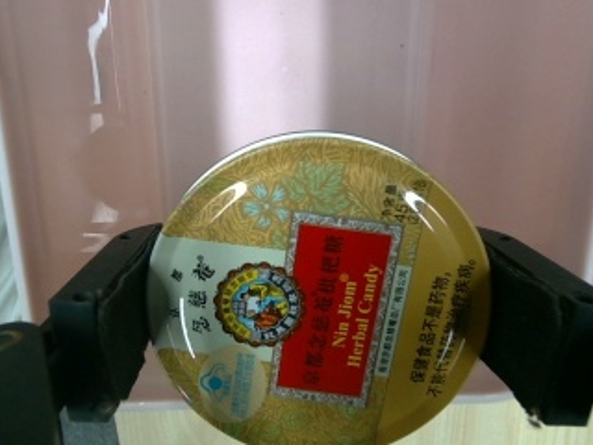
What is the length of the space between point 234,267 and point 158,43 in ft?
0.59

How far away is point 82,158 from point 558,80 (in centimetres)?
26.4

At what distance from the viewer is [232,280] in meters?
0.07

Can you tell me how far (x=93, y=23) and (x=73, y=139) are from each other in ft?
0.20

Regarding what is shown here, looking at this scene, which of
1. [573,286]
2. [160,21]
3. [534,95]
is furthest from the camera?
[534,95]

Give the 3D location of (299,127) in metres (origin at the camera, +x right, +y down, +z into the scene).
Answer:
(0.001, -0.052, 0.221)

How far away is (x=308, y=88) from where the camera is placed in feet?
0.71

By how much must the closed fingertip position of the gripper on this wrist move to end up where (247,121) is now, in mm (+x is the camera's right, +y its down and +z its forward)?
(-29, -61, 105)

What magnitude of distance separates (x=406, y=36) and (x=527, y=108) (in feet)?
0.26

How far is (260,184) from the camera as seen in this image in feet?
0.22

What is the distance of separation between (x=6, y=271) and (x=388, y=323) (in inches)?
12.61

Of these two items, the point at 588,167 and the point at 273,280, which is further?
the point at 588,167

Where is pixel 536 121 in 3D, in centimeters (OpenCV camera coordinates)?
(13.3, -5.6, 23.1)

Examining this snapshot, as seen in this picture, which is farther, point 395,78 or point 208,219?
point 395,78

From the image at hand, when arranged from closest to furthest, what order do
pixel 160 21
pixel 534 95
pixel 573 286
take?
pixel 573 286 → pixel 160 21 → pixel 534 95

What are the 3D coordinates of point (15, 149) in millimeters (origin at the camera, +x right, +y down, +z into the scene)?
(-155, -40, 212)

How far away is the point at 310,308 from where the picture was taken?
0.228ft

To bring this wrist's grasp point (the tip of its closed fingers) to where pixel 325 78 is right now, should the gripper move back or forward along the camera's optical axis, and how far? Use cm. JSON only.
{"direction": "forward", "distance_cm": 10.3}

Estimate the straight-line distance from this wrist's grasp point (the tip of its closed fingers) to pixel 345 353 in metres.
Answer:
0.04

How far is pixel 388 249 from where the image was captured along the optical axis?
0.07 metres

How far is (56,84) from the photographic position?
20.6cm

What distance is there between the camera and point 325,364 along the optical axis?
0.234ft

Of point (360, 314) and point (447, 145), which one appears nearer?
point (360, 314)

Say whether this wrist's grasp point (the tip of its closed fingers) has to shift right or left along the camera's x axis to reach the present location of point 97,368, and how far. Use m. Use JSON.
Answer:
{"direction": "left", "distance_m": 0.033}

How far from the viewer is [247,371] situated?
7.1 centimetres

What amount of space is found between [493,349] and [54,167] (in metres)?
0.23

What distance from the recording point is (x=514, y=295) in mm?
69
